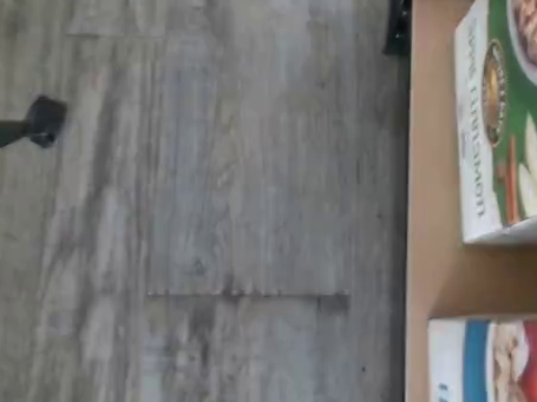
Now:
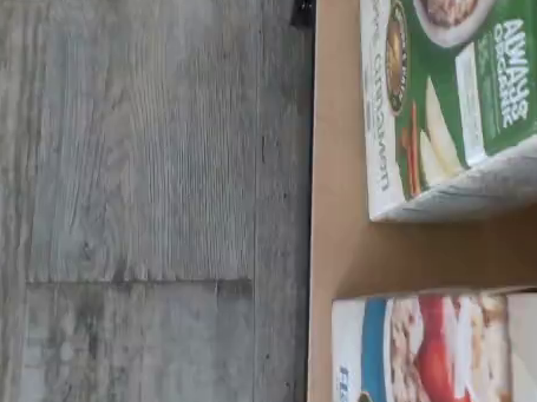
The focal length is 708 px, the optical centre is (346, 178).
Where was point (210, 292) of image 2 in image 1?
[310, 307]
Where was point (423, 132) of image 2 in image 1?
[522, 165]
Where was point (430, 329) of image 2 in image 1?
[535, 354]
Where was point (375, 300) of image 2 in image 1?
[476, 322]
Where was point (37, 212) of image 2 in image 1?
[155, 231]
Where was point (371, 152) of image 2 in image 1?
[465, 179]
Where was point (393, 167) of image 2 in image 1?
[490, 196]
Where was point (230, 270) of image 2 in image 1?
[328, 286]
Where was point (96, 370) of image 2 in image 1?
[207, 377]
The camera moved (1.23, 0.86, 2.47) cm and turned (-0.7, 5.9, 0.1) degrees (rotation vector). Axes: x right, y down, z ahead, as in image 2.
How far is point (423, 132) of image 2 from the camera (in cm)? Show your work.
In image 1: (522, 165)
Lens distortion: small
Without the rotation = (522, 165) rotated by (0.7, -5.9, -0.1) degrees = (446, 156)
Parallax in y = 156 − 132 = 24 px
Pixels from centre = 156 − 178 = -22 px
Depth = (focal length × move down − pixels from centre × move ahead) ÷ parallax = (708 × 0.86 − (-22) × 2.47) ÷ 24 = (608.88 − (-54.34)) ÷ 24 = 663.22 ÷ 24 = 27.6 cm
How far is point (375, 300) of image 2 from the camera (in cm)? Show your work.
In image 1: (476, 322)
Lens distortion: small
Without the rotation = (476, 322) rotated by (0.7, -5.9, -0.1) degrees = (402, 311)
Parallax in x = 402 − 375 = 27 px
Pixels from centre = 402 − 346 = 56 px
Depth = (focal length × move right − pixels from centre × move ahead) ÷ parallax = (708 × 1.23 − 56 × 2.47) ÷ 27 = (870.84 − 138.32) ÷ 27 = 732.52 ÷ 27 = 27.1 cm
